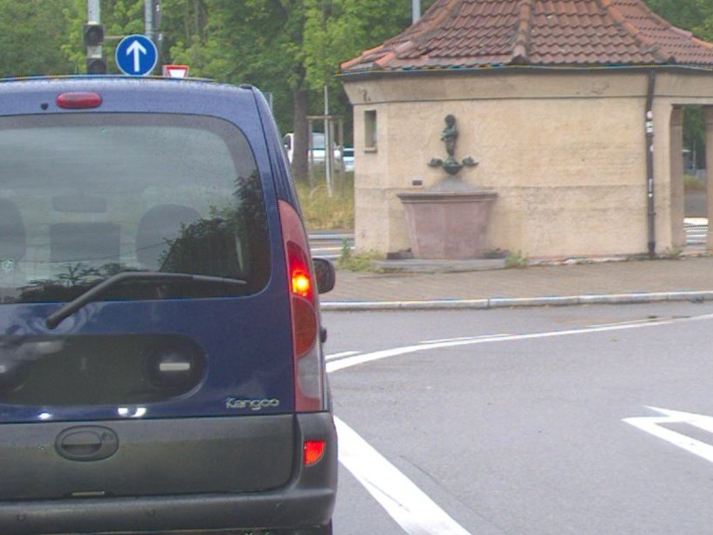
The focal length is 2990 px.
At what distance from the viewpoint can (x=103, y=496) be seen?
358 inches

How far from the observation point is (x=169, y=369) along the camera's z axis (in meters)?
9.14

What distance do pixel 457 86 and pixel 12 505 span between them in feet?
98.8

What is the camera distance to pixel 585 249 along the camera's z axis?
127ft

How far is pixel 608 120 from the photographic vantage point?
1519 inches

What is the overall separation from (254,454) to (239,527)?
0.75 ft

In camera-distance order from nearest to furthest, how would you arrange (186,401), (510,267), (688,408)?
(186,401) < (688,408) < (510,267)

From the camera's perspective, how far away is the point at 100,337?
29.8ft

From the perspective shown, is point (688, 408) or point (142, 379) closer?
point (142, 379)

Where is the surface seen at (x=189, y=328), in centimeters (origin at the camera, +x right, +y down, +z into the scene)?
(-51, 18, 911)

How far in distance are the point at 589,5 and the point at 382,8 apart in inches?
1149

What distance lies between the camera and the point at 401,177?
40301 millimetres

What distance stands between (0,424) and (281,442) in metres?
0.84

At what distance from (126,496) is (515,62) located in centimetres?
2965

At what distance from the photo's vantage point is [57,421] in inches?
358

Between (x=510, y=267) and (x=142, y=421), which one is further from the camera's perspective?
(x=510, y=267)

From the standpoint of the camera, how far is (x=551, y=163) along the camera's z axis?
3846 cm

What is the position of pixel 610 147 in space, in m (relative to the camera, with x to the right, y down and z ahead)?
(3.29, -1.54, 38.62)

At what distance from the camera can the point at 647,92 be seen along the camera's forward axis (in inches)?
1521

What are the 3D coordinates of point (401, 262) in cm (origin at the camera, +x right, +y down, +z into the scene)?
(59, -6, 3879)

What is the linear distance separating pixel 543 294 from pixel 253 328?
965 inches

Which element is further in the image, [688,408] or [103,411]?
[688,408]

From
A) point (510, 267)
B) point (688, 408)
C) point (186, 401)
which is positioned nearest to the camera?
point (186, 401)
